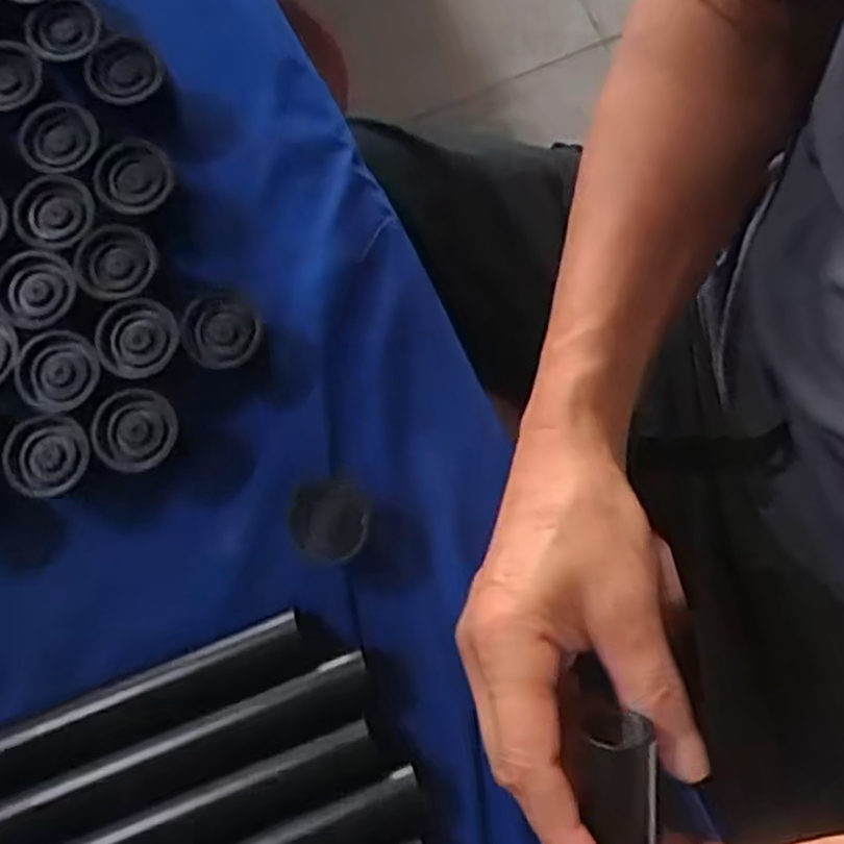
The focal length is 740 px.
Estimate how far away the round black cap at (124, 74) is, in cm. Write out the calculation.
Opposite edges: (83, 71), (165, 71)
Actual size: about 3.7 cm
Size in pixels = 165 - 83 = 82 px
Depth = focal length * actual size / size in pixels = 740 * 3.7 / 82 = 33.4 cm
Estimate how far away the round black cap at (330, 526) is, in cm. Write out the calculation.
Opposite edges: (330, 478), (330, 564)
Actual size: about 3.7 cm
Size in pixels = 564 - 478 = 86 px
Depth = focal length * actual size / size in pixels = 740 * 3.7 / 86 = 31.8 cm
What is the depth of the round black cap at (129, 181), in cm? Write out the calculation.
Opposite edges: (93, 176), (174, 176)
Actual size: about 3.7 cm
Size in pixels = 174 - 93 = 81 px
Depth = focal length * actual size / size in pixels = 740 * 3.7 / 81 = 33.8 cm
